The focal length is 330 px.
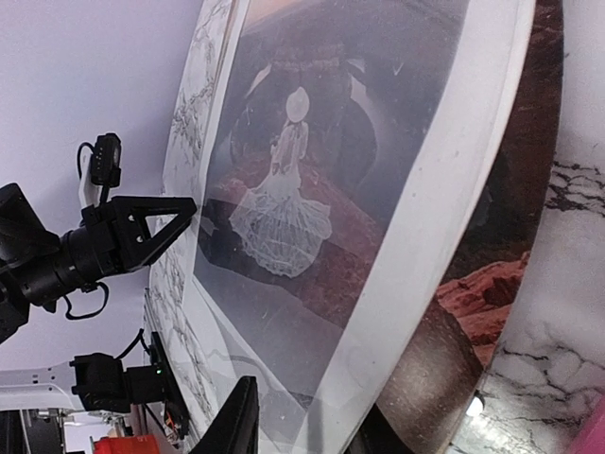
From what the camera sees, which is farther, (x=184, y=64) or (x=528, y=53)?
(x=184, y=64)

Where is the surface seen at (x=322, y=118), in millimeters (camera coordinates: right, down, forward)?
(15, -57, 169)

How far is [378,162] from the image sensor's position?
0.14 metres

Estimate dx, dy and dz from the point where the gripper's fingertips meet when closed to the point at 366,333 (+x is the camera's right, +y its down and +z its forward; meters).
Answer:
(0.031, -0.004, 0.043)

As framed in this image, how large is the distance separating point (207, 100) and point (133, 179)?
261 mm

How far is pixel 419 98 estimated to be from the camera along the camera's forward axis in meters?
0.12

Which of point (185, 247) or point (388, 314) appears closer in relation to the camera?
point (388, 314)

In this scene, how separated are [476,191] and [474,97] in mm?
33

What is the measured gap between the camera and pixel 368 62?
0.14 m

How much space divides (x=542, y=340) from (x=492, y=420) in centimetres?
3.5

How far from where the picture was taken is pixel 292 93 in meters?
0.19

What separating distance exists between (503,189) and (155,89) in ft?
1.78

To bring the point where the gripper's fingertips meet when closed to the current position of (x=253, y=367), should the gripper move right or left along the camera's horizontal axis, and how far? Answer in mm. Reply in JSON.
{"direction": "left", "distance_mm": 31}

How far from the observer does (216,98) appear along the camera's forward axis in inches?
12.13

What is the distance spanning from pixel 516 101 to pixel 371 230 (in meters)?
0.08

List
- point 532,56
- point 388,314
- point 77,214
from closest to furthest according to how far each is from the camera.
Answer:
point 532,56 → point 388,314 → point 77,214

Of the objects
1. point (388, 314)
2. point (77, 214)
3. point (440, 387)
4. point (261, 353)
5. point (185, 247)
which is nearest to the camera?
point (440, 387)

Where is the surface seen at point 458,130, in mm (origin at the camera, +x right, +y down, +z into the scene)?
(58, -33, 103)

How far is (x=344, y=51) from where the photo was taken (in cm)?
15.6

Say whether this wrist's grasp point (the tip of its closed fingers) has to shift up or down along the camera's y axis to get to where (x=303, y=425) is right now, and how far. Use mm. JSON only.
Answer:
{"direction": "down", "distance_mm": 66}

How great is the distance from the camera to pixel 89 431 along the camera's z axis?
306.2 centimetres

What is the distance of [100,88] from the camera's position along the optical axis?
0.44m

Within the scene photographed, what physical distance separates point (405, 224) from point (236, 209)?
15.4cm

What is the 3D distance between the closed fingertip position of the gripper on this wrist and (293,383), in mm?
96

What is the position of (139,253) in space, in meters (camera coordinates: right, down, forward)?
(-0.142, 0.027, 0.274)

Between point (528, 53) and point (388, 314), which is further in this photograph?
point (388, 314)

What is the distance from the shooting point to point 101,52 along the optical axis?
0.41 meters
